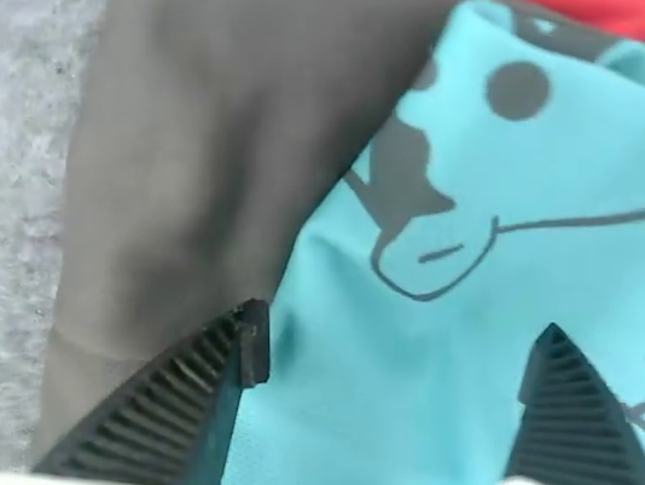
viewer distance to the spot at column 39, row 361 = 18.8 cm
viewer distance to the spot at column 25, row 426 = 19.6 cm
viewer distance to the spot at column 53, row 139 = 16.3 cm
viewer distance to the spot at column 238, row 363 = 11.7 cm
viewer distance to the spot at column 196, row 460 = 8.7 cm
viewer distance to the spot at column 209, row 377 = 10.4 cm
